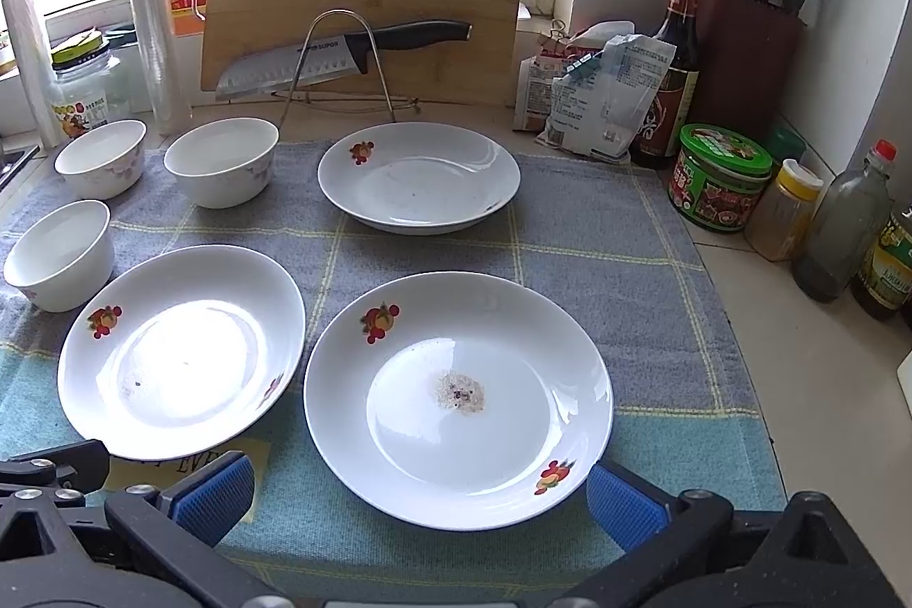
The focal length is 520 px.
Between the knife at pixel (341, 55) and the plate at pixel (461, 401), the one that comes first in depth is the plate.
The span of the plate at pixel (461, 401) from edge to edge is 179 millimeters.
The distance of the plain white bowl at pixel (198, 156) from the plate at pixel (461, 401) is about 357 millimeters.
As far as I can tell, the plain white bowl at pixel (198, 156) is 457 millimeters from the camera.
